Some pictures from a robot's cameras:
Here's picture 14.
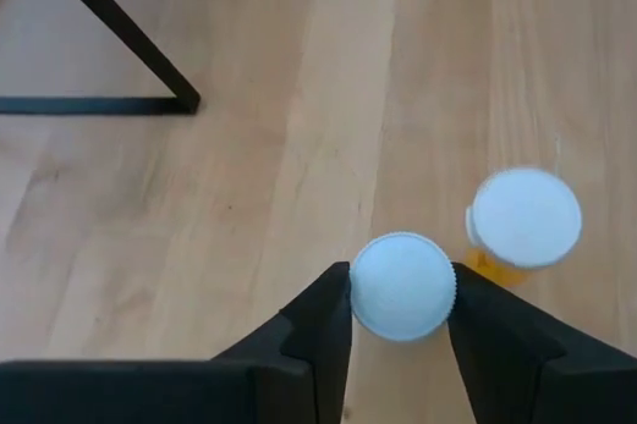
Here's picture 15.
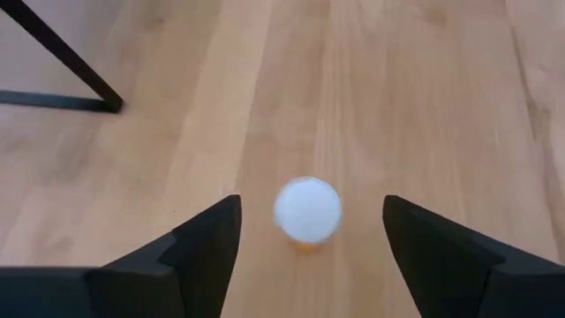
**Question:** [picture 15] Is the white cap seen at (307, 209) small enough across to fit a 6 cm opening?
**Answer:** Yes

